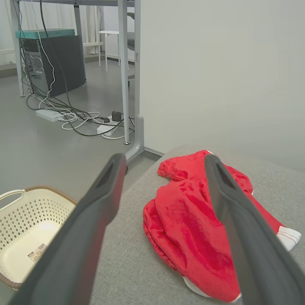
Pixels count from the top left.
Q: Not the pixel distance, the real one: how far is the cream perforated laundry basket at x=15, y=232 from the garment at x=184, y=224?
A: 25.5 inches
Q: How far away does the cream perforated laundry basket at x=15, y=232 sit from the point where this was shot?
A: 26.8 inches
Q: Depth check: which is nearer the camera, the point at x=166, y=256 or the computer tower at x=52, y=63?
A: the point at x=166, y=256
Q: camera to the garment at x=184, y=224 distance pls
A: 10.5 inches
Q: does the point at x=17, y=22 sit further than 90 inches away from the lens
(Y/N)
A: N
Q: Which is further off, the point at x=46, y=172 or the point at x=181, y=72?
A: the point at x=46, y=172
